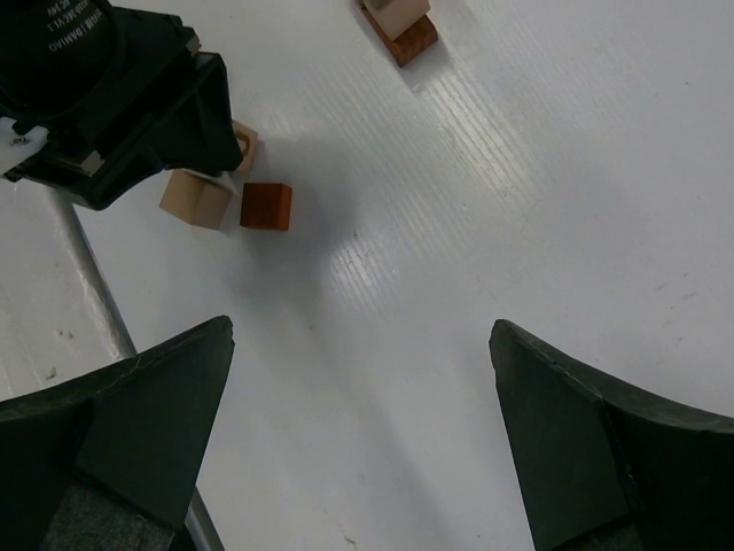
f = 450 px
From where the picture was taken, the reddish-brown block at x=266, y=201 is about 296 mm away.
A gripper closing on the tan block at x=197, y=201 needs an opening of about 40 mm.
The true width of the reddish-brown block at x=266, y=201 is 31 mm.
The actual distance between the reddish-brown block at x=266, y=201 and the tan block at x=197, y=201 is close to 45 mm.
